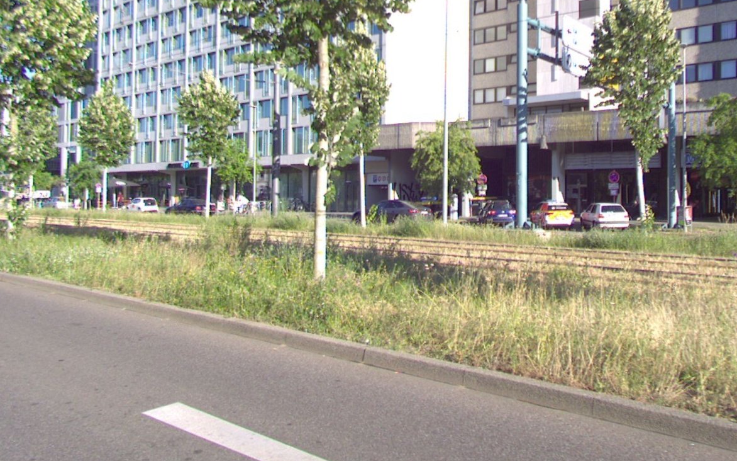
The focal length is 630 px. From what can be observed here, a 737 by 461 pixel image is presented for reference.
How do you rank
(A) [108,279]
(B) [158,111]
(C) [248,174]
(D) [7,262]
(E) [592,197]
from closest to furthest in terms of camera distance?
1. (A) [108,279]
2. (D) [7,262]
3. (E) [592,197]
4. (C) [248,174]
5. (B) [158,111]

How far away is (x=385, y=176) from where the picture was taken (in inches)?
2086

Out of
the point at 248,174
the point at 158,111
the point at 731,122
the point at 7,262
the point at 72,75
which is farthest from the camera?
the point at 158,111

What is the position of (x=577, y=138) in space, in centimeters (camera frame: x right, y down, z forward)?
(1278, -542, 3697)

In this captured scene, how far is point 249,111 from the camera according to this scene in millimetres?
61198

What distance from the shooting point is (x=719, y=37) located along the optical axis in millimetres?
42572

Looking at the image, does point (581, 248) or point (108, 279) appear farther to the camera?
point (581, 248)

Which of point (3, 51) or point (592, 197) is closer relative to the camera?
point (3, 51)

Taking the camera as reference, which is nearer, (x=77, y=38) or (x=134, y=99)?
(x=77, y=38)

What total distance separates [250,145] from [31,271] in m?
51.8

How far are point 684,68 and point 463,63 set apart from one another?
139ft

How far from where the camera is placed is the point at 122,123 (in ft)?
121

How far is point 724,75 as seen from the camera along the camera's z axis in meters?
42.6

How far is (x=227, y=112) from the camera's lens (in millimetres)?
29825

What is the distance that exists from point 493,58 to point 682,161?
2547 centimetres

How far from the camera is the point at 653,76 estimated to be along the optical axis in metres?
16.6

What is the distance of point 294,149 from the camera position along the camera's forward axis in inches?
2279

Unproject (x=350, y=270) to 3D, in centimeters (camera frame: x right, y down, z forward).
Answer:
(-23, 55, 912)

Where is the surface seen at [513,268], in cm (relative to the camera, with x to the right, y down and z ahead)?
(257, 65, 1093)

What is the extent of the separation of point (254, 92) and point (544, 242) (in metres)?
48.8

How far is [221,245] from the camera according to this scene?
41.4ft

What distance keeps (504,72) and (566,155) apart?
59.5ft

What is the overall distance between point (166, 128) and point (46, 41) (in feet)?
201
